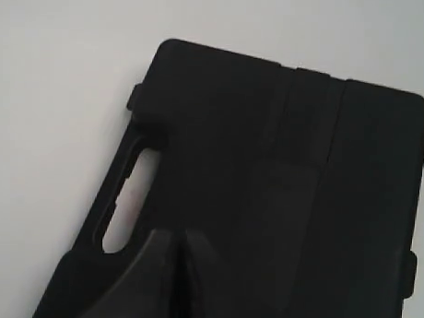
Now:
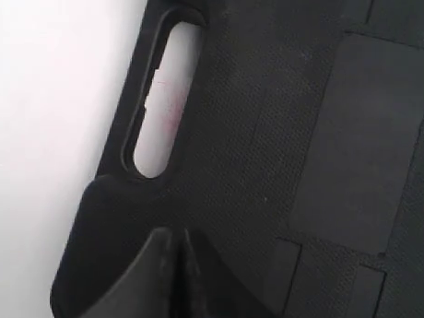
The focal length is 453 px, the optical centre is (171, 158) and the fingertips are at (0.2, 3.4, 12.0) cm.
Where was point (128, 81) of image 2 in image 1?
[104, 181]
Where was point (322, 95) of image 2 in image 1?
[242, 194]
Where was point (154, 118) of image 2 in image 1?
[120, 215]
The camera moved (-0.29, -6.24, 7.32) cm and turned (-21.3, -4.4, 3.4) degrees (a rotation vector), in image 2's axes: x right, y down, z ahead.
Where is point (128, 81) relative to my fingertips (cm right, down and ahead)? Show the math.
Match in image 1: (104, 181)
Lens distortion: small
With the camera's turn undone = (104, 181) rotated by (21.3, 4.4, -3.4) degrees = (133, 11)
Shift in y = 11 - 81 = -70 px
Pixels from centre = 11 - 158 = -147 px
Depth = (focal length * move down - pixels from centre * move ahead) / shift = (453 * (-6.24) - (-147) * 7.32) / (-70) = (-2826.72 - (-1076.04)) / (-70) = -1750.68 / (-70) = 25.0 cm
Right of the camera = (x - centre x) * depth / focal length = (128 - 171) * 25.0 / 453 = -2.4 cm
Down from the camera = (y - centre y) * depth / focal length = (81 - 158) * 25.0 / 453 = -4.2 cm
Offset = (right, down, depth) - fingertips = (-2.4, -4.2, 25.0) - (0.2, 3.4, 12.0) = (-2.6, -7.6, 13.0) cm
Between the fingers? no
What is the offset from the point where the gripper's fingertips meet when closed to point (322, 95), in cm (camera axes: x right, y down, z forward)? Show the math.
Match in image 1: (242, 194)
Lens distortion: small
With the camera's turn undone = (242, 194) rotated by (21.3, 4.4, -3.4) degrees = (279, 15)
Shift in y = 15 - 95 = -80 px
Pixels from centre = 15 - 158 = -143 px
Depth = (focal length * move down - pixels from centre * move ahead) / shift = (453 * (-6.24) - (-143) * 7.32) / (-80) = (-2826.72 - (-1046.76)) / (-80) = -1779.96 / (-80) = 22.2 cm
Right of the camera = (x - centre x) * depth / focal length = (322 - 171) * 22.2 / 453 = 7.4 cm
Down from the camera = (y - centre y) * depth / focal length = (95 - 158) * 22.2 / 453 = -3.1 cm
Offset = (right, down, depth) - fingertips = (7.4, -3.1, 22.2) - (0.2, 3.4, 12.0) = (7.2, -6.5, 10.2) cm
Between the fingers? no
